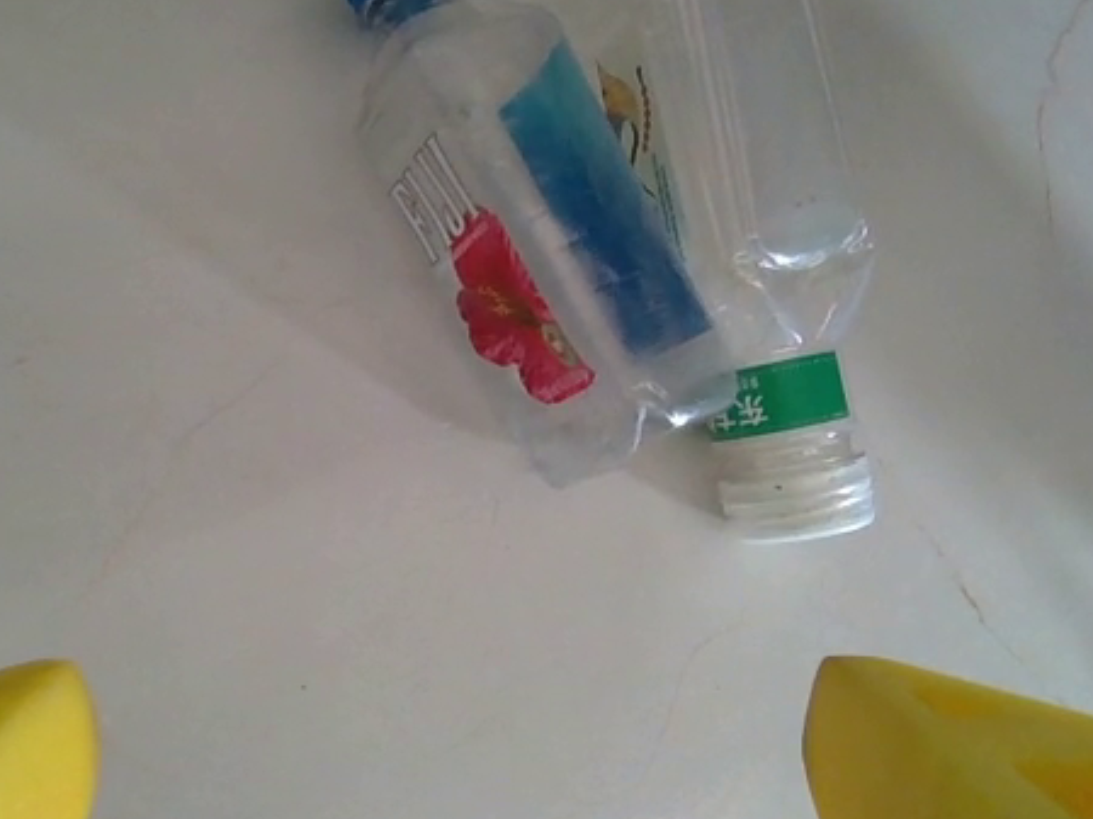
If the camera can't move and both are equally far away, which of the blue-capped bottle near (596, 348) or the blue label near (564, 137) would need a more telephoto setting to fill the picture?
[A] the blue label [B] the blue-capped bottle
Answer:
A
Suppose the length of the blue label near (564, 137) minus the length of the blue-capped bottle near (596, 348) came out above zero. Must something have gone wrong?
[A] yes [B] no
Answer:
A
